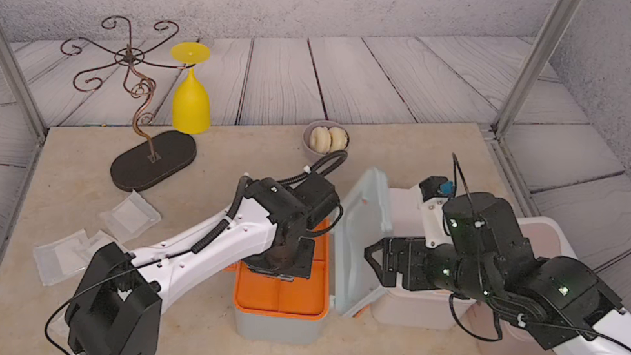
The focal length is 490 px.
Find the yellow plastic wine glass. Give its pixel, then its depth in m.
(191, 99), 0.965 m
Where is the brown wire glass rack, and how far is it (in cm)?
(137, 162), 115.0 cm
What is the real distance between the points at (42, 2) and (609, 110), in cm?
113.2
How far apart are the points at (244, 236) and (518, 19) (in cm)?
85.5
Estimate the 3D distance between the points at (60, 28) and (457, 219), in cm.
89.2
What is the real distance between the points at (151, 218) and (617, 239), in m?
0.891
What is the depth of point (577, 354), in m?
0.454
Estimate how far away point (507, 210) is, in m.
0.513
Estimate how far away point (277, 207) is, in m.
0.610
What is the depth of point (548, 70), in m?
1.086
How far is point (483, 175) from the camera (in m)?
1.148
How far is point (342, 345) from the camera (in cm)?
88.4
